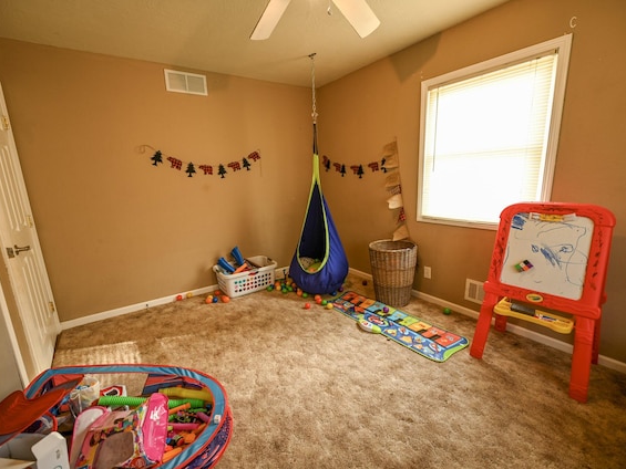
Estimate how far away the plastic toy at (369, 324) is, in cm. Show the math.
Opposite edges: (356, 320), (381, 333)
True size ≈ 21.9 cm
Size in the image = √((381 − 356)² + (333 − 320)²) = 28 px
Focal length ≈ 290 px
Distance = focal length × true size ÷ size in the image = 290 × 21.9 ÷ 28 = 226.8 cm
